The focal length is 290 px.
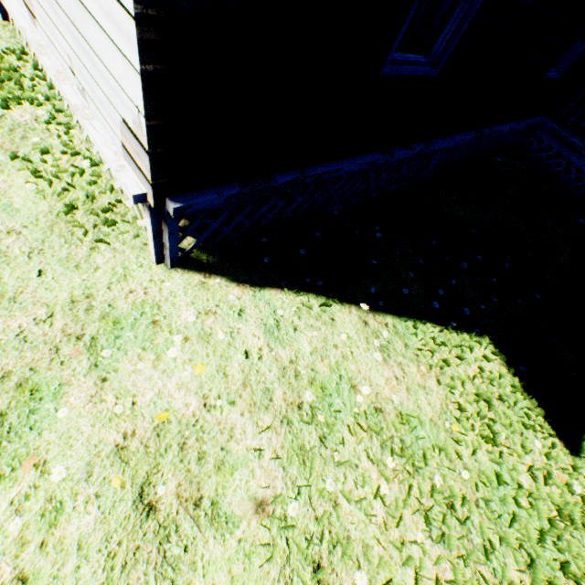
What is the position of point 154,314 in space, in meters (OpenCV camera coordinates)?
(-1.28, 0.21, 2.70)

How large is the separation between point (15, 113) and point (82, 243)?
6.95 ft

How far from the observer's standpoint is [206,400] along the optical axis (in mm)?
2350

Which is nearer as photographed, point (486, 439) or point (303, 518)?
point (303, 518)

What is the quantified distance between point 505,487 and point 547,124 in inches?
353

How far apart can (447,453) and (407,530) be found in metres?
0.76

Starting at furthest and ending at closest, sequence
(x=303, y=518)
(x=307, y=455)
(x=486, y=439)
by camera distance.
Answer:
1. (x=486, y=439)
2. (x=307, y=455)
3. (x=303, y=518)

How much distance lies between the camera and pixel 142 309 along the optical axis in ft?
8.90

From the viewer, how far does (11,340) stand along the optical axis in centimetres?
230

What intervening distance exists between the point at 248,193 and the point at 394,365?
2.28 metres

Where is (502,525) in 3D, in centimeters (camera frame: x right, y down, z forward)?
(182, 202, 254)

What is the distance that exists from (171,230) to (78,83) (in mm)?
1484

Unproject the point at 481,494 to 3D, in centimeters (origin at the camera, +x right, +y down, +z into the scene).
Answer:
(169, 181, 262)

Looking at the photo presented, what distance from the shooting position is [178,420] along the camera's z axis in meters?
2.22

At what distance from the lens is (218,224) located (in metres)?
3.05

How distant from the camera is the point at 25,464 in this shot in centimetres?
183

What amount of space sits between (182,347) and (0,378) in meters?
1.26

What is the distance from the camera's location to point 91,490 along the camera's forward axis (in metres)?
1.87

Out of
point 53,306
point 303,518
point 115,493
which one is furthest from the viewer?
point 53,306

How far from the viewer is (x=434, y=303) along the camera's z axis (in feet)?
12.8

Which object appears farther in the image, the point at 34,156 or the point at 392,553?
the point at 34,156

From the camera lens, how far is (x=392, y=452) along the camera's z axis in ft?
8.21
